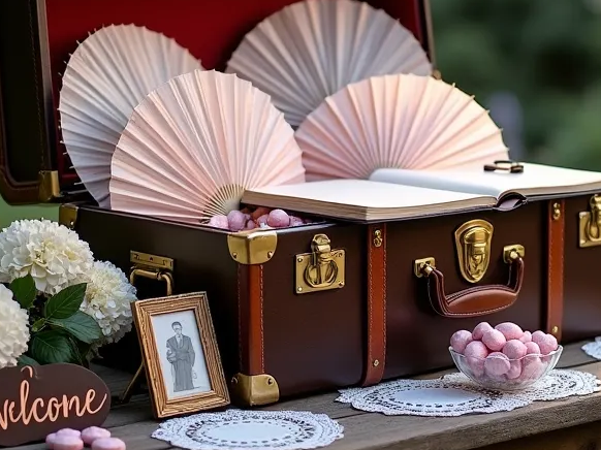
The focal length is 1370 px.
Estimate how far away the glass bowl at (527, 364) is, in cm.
221.3
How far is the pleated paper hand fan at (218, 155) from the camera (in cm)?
248.2
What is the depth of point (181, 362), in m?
2.113
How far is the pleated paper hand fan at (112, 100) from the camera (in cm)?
260.7
